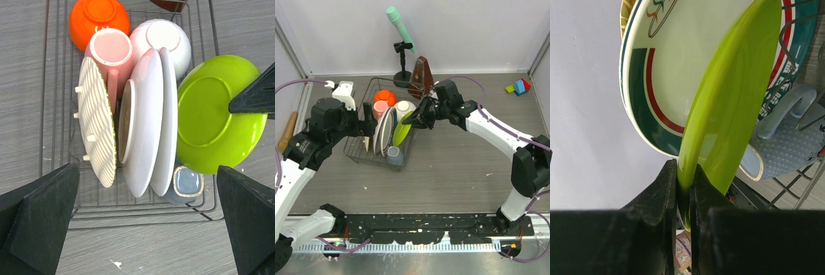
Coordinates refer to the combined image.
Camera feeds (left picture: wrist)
**Question:** distance gripper fingertips→the white plates near column 149, row 115? (Unit: mm) Number only.
**Answer:** 116

**Question:** Give the distance from the end effector fingertips to the dish rack near column 137, row 213. (Unit: mm) Number only.
**Answer:** 295

